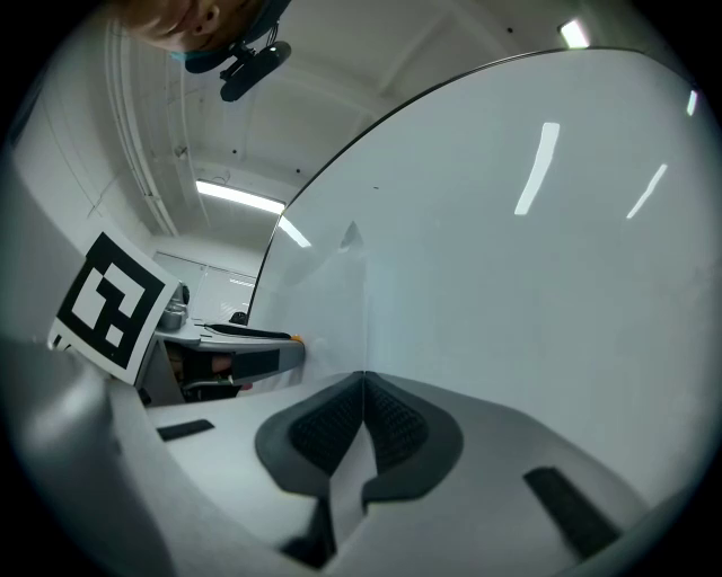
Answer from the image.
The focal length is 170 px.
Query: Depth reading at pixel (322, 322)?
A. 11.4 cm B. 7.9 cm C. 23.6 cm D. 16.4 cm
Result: D
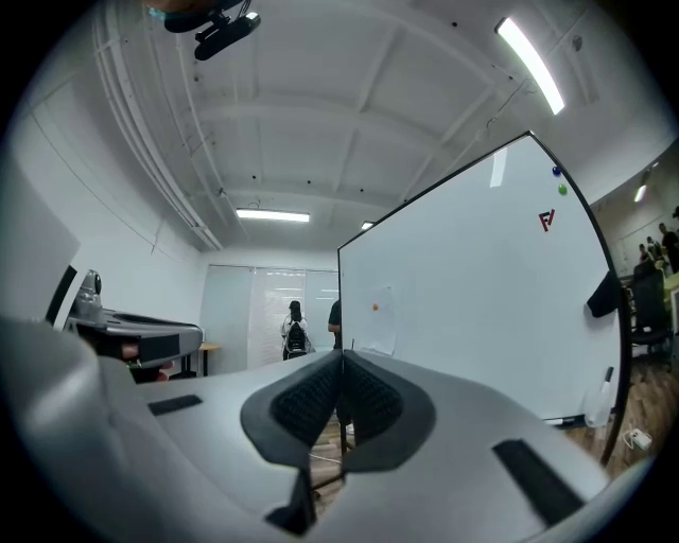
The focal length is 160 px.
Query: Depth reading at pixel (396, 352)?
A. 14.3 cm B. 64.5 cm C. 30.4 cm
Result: B
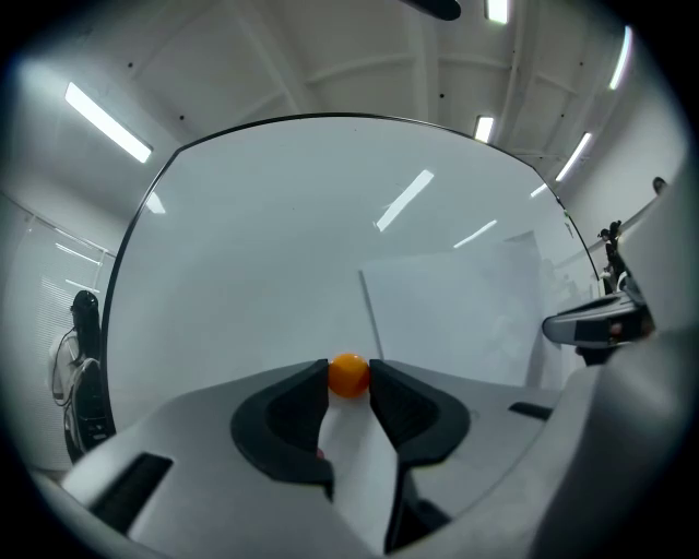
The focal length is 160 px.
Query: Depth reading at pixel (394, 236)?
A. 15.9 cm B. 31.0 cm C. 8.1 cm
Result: A
